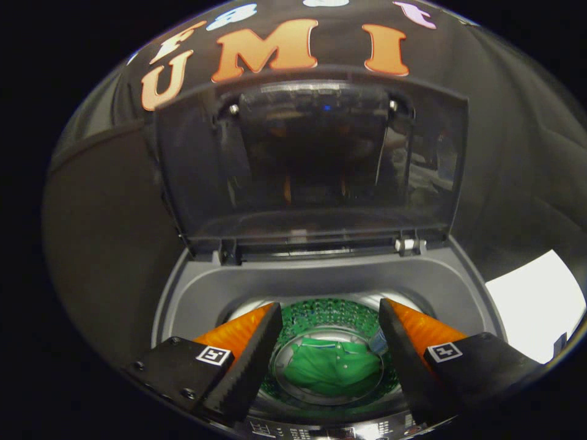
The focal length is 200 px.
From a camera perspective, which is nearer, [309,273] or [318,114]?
[318,114]

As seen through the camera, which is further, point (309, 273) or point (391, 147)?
point (309, 273)

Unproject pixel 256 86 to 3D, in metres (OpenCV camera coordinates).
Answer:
(-0.047, -0.159, 0.161)

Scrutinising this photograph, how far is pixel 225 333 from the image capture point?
100mm

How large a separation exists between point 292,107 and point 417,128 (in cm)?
13.6

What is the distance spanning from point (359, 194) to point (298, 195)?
7.2cm

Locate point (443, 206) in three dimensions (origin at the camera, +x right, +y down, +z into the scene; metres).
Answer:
(0.198, -0.024, 0.214)

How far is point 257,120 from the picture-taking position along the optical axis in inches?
7.15

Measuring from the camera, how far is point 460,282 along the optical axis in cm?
15.8

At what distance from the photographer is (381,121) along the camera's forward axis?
6.69 inches

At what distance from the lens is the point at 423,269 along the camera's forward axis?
20.6 centimetres

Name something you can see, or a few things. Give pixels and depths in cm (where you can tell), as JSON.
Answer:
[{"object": "control panel", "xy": [326, 432]}, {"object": "washing machine", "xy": [208, 293], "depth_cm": 24.3}, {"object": "drum", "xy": [326, 314], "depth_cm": 22.7}, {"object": "green garment", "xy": [331, 368]}]

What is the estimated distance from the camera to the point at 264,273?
23.7cm

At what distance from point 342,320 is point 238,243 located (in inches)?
7.05

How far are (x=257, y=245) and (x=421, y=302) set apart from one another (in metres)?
0.250

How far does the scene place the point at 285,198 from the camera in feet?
0.779

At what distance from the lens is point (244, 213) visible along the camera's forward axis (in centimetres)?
25.4

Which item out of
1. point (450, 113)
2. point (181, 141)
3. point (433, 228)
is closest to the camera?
point (450, 113)
